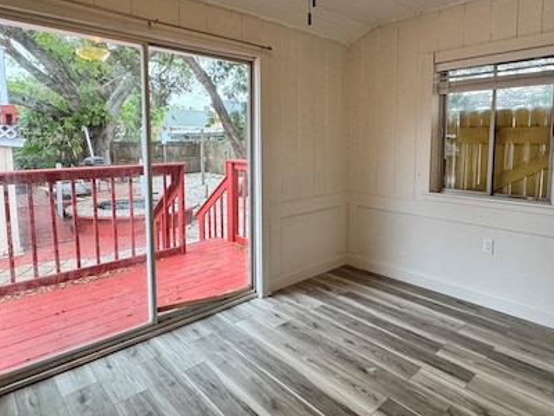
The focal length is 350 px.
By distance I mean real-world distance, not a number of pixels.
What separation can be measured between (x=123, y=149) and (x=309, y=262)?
6.76ft

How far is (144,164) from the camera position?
2.56 m

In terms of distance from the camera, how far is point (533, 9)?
2334 millimetres

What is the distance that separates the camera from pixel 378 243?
3.69m

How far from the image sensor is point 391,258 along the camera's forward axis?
3.60m

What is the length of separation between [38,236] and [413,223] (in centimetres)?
311

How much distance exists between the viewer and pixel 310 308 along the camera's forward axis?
305 cm

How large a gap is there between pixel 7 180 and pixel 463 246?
3413mm

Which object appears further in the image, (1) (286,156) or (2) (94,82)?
(1) (286,156)

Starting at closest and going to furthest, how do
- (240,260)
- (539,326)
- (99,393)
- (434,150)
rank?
(99,393) < (539,326) < (434,150) < (240,260)

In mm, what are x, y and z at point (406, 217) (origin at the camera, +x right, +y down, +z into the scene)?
(1279, 73, 3405)

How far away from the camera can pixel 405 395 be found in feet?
6.64

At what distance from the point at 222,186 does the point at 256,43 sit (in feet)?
5.10

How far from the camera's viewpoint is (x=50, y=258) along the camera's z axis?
2937mm

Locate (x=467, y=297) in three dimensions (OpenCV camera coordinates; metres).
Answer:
(1.66, 0.76, 3.05)

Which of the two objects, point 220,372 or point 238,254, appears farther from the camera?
point 238,254

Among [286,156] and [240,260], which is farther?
[240,260]

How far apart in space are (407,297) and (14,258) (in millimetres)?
3062

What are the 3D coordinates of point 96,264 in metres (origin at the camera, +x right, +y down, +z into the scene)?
(-1.54, 0.46, 3.25)

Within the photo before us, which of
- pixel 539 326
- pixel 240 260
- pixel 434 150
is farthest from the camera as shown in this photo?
pixel 240 260

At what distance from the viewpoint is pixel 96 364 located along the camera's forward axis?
2428 mm

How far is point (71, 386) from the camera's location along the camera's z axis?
2234 millimetres

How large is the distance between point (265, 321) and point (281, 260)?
69 centimetres
